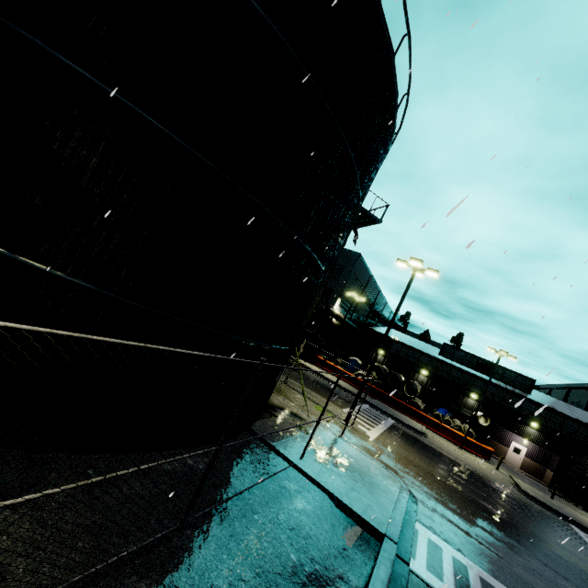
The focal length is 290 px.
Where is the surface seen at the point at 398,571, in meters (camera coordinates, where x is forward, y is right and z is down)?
(6.66, 2.36, 6.30)

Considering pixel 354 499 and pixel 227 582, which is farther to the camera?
pixel 354 499

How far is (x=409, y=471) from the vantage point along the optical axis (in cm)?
1425

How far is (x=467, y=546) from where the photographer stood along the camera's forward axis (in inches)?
380

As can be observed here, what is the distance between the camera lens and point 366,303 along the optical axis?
4788cm

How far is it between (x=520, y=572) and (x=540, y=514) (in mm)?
13146

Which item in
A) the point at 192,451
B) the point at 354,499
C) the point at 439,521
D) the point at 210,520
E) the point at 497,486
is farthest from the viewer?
the point at 497,486

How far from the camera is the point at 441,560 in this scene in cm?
808

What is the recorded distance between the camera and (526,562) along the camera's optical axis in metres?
10.6

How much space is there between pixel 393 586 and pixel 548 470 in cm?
3917

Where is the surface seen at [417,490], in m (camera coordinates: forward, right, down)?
(12.41, 5.21, 8.28)

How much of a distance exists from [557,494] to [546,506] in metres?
10.8

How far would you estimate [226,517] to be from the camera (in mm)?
5715

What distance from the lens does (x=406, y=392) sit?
128ft

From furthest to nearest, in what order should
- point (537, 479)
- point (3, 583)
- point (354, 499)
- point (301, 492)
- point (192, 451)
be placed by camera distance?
point (537, 479)
point (354, 499)
point (301, 492)
point (192, 451)
point (3, 583)

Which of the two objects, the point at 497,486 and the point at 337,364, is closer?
the point at 497,486

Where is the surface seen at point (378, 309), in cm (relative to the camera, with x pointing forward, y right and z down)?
(5484, 1568, 283)

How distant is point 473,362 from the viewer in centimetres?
3956

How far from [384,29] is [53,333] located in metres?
10.3

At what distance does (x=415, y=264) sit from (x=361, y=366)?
28.8 metres

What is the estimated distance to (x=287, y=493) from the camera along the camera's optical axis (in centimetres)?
744

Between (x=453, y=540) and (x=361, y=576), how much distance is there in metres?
5.23

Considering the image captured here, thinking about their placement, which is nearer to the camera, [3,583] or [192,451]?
[3,583]
